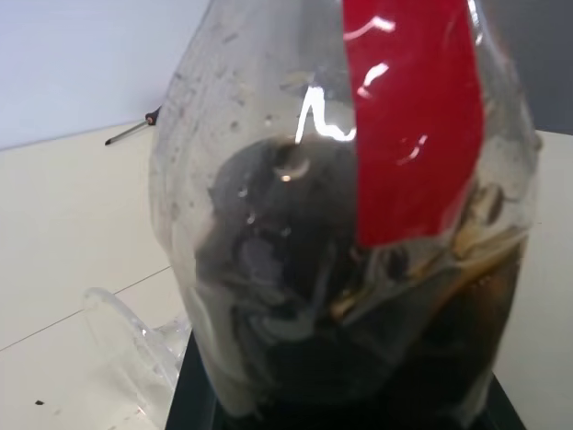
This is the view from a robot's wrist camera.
**Which is farther from the spot the photo was taken from, the spot at pixel column 526, row 293 or the spot at pixel column 139, row 264? Use a full sentence.**
When the spot at pixel column 526, row 293 and the spot at pixel column 139, row 264 are compared by camera distance, the farther is the spot at pixel column 139, row 264.

**What's the depth of the spot at pixel column 157, row 395 in this frame, in centimeters? Use a full sentence.**
The range from the camera to the spot at pixel column 157, row 395 is 16.0 cm.

**Estimate the distance between the camera and the spot at pixel column 531, row 397. Use centimeters. Use a full sentence.**
In this image, the depth of the spot at pixel column 531, row 397 is roughly 15.5 cm.

**From where the camera stands, is the spot at pixel column 204, row 390 or the spot at pixel column 108, row 133 closer? Use a full sentence.**
In the comparison between the spot at pixel column 204, row 390 and the spot at pixel column 108, row 133, the closer to the camera is the spot at pixel column 204, row 390.

**What is the distance between the camera and the spot at pixel column 186, row 380, in centimeters? Use a full sentence.**
The scene depth at the spot at pixel column 186, row 380 is 7.0 cm.

**How far is the spot at pixel column 157, row 395 from the spot at pixel column 531, row 397, in centimeters? Use a full sentence.**
Taking depth into account, the spot at pixel column 157, row 395 and the spot at pixel column 531, row 397 are 16.3 cm apart.

**What's the spatial distance between the spot at pixel column 526, row 293 and the spot at pixel column 108, row 133, in centimeters? Use a full sentence.**
The actual distance between the spot at pixel column 526, row 293 and the spot at pixel column 108, row 133 is close to 53.8 cm.

